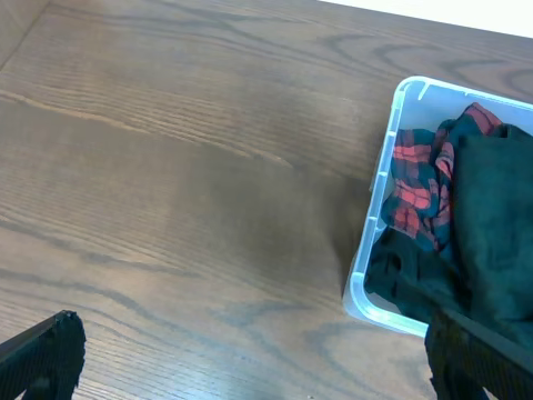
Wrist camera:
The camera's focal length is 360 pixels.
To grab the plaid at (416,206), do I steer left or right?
Right.
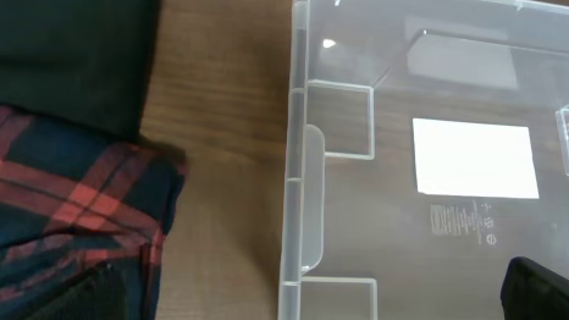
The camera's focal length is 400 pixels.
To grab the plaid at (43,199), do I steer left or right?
Left.
